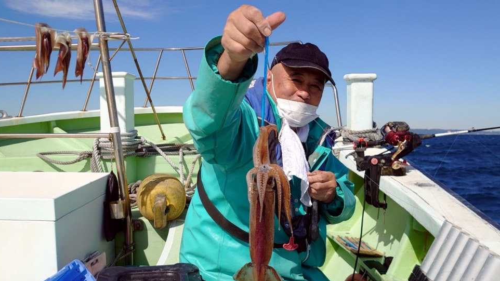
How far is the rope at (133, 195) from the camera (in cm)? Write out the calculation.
Endpoints: (138, 180), (133, 207)
True size ≈ 35.7 cm
Apparent size = √((138 − 133)² + (207 − 180)²) = 27 px
Focal length ≈ 380 px
Distance from the camera = focal length × true size ÷ apparent size = 380 × 35.7 ÷ 27 = 502.4 cm
